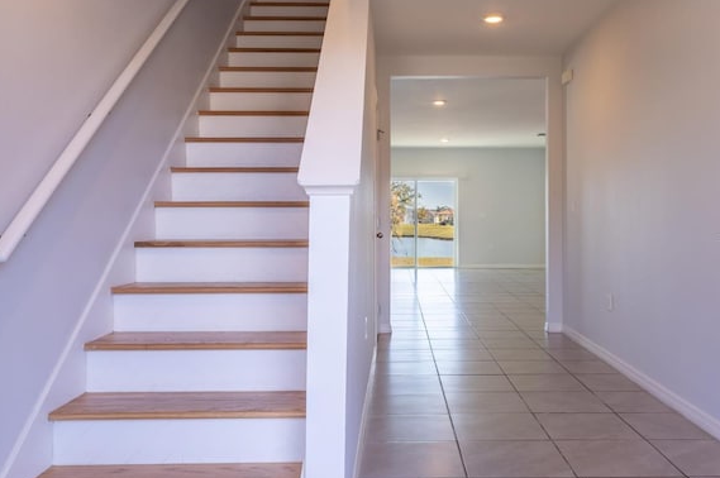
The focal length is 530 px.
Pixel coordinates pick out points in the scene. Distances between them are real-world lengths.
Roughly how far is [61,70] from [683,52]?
9.15 ft

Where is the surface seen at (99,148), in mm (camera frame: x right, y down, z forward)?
(-961, -334, 1953)

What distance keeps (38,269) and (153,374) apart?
0.53m

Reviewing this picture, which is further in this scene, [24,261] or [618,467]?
[618,467]

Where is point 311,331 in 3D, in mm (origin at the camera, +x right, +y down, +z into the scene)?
(-130, 251, 1435)

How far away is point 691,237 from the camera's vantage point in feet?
8.61

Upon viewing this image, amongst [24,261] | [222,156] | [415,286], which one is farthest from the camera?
[415,286]

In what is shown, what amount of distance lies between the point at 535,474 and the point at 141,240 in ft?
6.23

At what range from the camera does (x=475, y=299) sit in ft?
22.5

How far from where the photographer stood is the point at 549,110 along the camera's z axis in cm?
462

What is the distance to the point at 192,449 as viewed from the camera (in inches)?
65.8

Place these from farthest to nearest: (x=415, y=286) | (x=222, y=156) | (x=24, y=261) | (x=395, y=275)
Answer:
(x=395, y=275)
(x=415, y=286)
(x=222, y=156)
(x=24, y=261)

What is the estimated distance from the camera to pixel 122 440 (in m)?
1.66

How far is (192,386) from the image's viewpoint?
1865 millimetres

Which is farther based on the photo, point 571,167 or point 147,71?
point 571,167

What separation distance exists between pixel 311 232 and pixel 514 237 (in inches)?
396

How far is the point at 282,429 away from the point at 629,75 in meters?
2.97

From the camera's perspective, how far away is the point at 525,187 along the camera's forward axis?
428 inches

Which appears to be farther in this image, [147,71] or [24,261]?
[147,71]

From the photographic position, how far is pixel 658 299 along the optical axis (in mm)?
2970

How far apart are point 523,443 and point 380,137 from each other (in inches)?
115

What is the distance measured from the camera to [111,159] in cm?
206

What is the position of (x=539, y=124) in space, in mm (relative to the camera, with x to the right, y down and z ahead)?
(2766, -1763, 8192)
